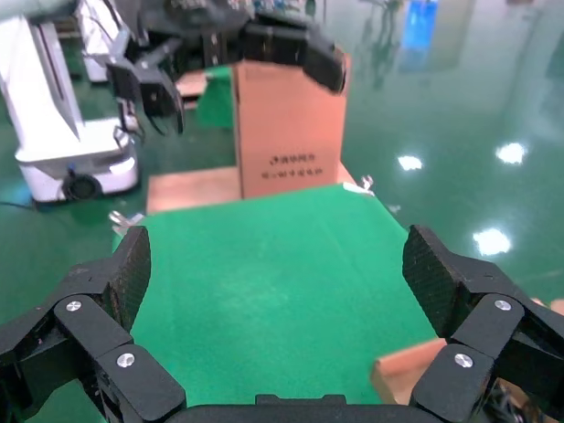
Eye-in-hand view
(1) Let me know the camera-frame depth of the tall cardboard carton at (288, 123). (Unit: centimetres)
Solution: 124.1 cm.
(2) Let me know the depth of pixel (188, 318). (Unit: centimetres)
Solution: 64.6 cm.
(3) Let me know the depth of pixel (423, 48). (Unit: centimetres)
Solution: 331.1 cm.
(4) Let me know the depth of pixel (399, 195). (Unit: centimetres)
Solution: 176.1 cm.
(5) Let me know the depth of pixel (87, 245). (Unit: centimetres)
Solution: 157.1 cm.
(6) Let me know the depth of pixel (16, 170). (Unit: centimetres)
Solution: 201.8 cm.
